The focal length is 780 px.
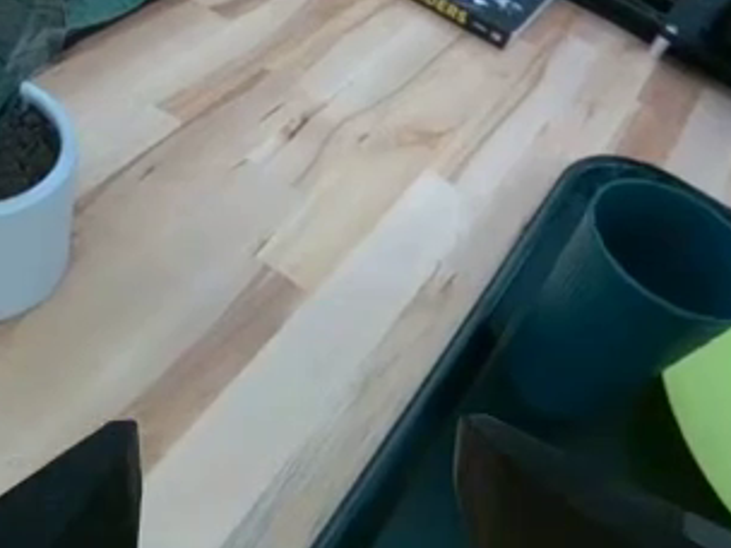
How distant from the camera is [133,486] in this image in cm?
9.1

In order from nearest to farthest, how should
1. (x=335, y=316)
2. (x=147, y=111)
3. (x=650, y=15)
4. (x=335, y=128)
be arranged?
(x=335, y=316), (x=147, y=111), (x=335, y=128), (x=650, y=15)

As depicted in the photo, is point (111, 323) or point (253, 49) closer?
point (111, 323)

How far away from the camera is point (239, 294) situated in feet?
1.322

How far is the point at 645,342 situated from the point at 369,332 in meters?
0.131

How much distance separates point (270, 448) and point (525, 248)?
0.672 feet

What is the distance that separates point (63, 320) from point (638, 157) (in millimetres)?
445

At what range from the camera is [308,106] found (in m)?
0.528

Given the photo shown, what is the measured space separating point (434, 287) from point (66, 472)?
38.4 centimetres

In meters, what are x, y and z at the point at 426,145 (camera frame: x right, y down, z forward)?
(0.038, -0.085, 0.543)

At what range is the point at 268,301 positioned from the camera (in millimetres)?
406

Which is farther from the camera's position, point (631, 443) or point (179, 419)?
point (631, 443)

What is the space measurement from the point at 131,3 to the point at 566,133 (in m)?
0.419

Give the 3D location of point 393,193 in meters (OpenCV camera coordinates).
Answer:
(0.015, -0.049, 0.499)

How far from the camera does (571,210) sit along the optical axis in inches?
20.62

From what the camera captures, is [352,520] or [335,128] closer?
[352,520]

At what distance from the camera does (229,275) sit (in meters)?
0.409

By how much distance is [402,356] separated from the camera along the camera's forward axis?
41.5 centimetres

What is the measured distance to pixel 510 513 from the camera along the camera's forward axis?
9.1cm

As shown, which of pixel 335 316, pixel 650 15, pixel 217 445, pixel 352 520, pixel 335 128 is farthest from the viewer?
pixel 650 15

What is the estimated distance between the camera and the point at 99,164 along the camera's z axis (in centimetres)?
42.7

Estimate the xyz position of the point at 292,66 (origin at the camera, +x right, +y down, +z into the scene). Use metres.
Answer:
(-0.053, -0.145, 0.553)

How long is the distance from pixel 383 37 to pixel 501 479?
56.0 centimetres
